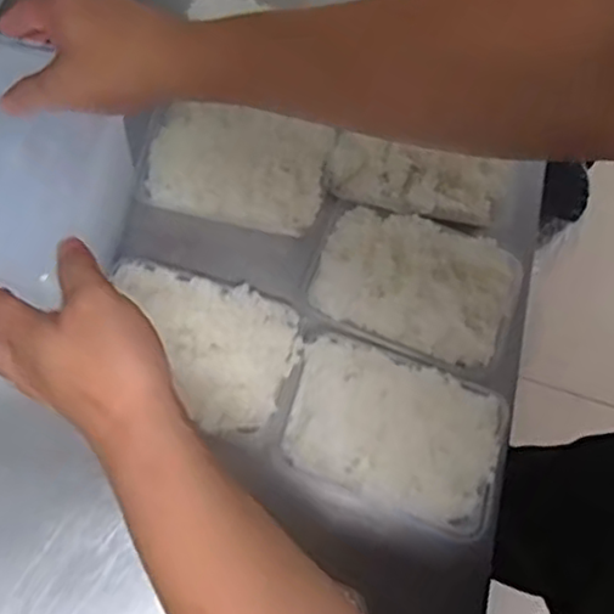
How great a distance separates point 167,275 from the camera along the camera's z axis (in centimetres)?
62.1

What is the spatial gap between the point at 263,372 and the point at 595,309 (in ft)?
3.224

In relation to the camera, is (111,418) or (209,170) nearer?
(111,418)

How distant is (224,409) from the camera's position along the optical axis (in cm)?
59.8

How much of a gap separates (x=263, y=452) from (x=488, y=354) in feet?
0.638

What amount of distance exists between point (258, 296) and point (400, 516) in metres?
0.192

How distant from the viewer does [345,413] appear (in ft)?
1.983

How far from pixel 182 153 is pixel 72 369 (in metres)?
0.318

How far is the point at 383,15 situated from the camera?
35.2cm

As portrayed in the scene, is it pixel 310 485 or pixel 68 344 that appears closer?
pixel 68 344

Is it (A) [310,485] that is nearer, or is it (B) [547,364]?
(A) [310,485]

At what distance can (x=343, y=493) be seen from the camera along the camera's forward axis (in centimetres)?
60.2

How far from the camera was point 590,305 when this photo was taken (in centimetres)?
142.1

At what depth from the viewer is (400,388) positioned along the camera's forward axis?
0.616m

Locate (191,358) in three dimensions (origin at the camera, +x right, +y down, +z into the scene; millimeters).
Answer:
(-90, 37, 600)

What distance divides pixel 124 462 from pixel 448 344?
0.343 m

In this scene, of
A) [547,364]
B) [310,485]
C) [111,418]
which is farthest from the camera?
[547,364]

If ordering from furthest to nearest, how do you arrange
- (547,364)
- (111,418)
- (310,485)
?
(547,364) > (310,485) > (111,418)

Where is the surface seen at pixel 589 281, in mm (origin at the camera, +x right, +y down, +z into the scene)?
(495, -53, 1405)

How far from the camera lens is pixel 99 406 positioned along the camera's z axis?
365 millimetres

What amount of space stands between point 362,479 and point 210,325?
0.160m

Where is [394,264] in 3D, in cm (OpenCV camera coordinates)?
(7.1, -3.7, 64.0)

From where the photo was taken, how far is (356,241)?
646 millimetres
